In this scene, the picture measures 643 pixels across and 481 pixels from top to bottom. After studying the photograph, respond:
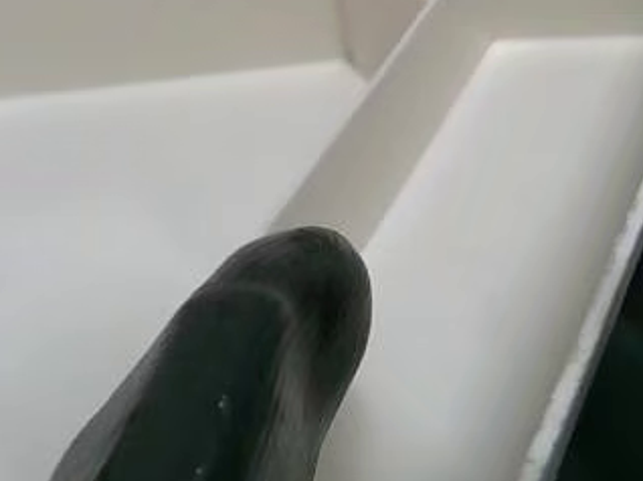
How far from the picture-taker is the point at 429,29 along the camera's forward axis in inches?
7.22

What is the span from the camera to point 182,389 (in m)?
0.07

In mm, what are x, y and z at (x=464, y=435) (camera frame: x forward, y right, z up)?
(122, 21, -29)

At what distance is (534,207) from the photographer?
0.16m

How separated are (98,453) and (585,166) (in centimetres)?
12.5

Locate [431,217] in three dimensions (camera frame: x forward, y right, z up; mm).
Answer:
(168, 23, 5)

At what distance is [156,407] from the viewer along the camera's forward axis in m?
0.06

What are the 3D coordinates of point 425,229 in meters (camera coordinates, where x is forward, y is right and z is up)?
(0.166, 0.021, 0.002)

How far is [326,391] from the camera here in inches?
3.38

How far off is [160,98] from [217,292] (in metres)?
0.14

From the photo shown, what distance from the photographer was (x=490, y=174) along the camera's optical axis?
176mm

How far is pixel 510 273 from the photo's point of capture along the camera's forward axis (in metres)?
0.15

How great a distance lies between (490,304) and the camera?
147 millimetres

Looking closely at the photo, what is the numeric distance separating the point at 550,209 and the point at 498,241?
0.041 feet

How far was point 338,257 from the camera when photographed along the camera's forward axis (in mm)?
91

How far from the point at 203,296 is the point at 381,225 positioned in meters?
0.09

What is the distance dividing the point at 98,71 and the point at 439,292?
4.20 inches

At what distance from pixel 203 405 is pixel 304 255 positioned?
0.03 m
